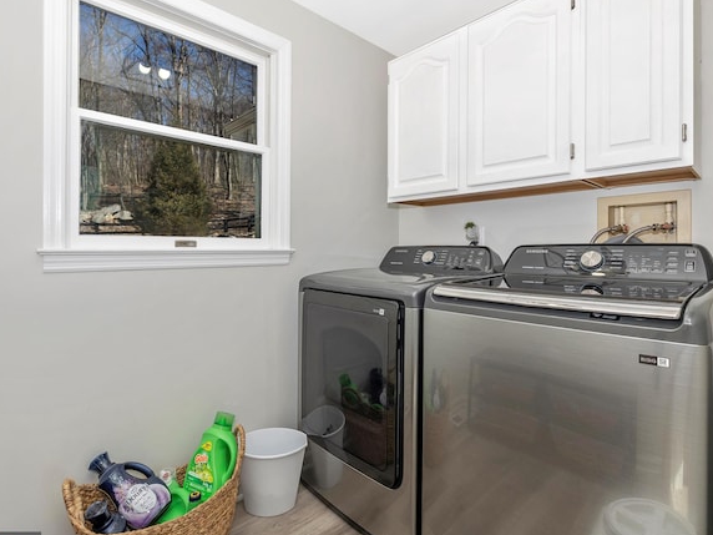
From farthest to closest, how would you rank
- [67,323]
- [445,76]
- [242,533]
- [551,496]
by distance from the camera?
[445,76], [242,533], [67,323], [551,496]

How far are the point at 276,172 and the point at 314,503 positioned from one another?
1.56m

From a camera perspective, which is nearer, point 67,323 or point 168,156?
point 67,323

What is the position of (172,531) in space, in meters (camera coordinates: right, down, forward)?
(-0.57, 0.82, 1.24)

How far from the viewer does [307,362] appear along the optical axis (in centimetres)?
196

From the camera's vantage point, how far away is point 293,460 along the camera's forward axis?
1.74m

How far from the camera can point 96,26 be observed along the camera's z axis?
1.50 m

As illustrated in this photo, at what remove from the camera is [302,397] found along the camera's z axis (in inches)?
78.6

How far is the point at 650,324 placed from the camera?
0.99m

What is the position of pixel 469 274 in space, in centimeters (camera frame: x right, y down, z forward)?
(50, 3, 182)

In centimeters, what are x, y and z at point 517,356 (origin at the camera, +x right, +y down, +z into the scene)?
(47, 26, 119)

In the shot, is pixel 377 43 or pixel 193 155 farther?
pixel 377 43

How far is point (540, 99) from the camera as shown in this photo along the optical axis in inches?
65.2

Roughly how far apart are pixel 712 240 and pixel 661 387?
0.97 meters

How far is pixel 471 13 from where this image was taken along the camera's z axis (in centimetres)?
208

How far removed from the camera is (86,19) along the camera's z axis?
58.0 inches

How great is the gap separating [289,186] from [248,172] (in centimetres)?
21

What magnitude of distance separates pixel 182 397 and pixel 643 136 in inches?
78.4

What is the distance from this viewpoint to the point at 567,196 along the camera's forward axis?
1.96 meters

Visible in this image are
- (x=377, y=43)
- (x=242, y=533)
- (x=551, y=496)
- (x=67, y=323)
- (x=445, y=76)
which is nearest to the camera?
(x=551, y=496)

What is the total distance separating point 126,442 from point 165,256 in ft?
2.37

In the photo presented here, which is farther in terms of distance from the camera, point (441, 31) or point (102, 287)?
point (441, 31)

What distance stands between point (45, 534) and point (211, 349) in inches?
31.4
